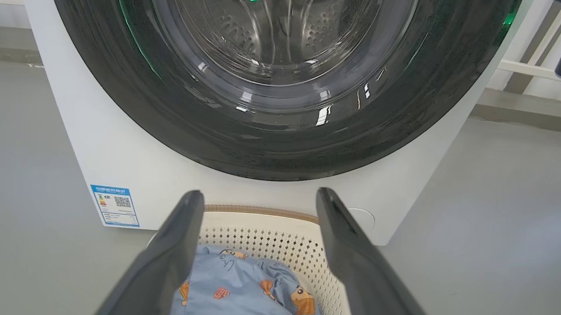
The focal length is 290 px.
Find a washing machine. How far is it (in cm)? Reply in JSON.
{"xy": [269, 72], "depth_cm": 40.2}
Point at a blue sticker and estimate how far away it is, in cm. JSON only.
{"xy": [113, 198], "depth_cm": 50.3}
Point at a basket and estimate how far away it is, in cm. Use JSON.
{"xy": [275, 234], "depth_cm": 51.2}
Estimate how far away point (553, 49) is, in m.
1.143
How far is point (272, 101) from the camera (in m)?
0.408
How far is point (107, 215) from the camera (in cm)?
53.3
